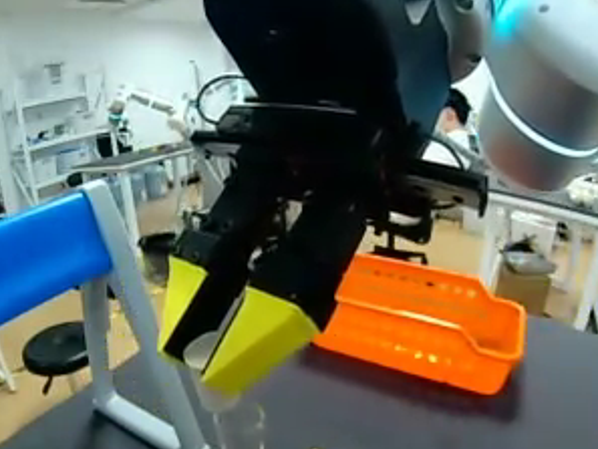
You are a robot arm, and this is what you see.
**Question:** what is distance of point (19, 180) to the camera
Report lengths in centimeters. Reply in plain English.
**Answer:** The z-distance from the camera to point (19, 180) is 391.0 cm.

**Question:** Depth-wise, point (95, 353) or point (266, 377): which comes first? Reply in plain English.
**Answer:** Comparing point (95, 353) with point (266, 377), the nearer to the camera is point (95, 353).

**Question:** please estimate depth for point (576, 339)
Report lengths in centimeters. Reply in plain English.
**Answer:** Point (576, 339) is at a depth of 57.5 cm.

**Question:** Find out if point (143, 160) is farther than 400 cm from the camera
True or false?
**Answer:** False.

